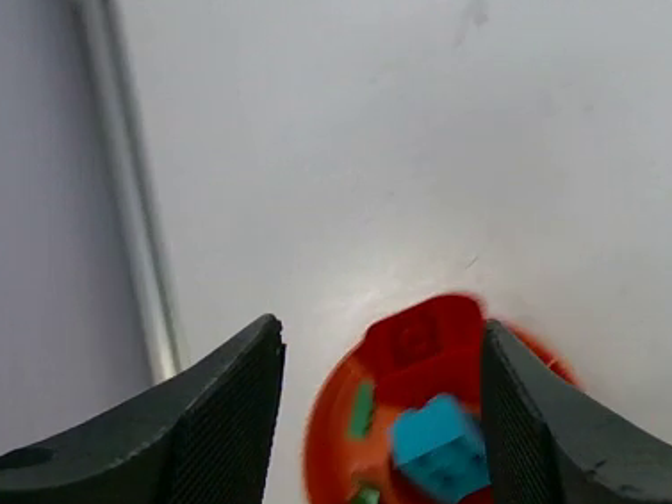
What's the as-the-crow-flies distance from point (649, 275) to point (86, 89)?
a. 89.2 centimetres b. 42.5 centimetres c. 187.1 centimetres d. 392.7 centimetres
b

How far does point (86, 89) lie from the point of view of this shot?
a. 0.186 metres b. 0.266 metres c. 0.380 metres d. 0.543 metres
d

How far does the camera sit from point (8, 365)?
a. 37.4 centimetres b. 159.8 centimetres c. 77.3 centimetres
a

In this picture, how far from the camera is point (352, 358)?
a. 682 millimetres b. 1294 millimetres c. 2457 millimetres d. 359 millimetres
d

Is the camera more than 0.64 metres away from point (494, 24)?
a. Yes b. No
b

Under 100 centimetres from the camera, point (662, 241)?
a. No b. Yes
b

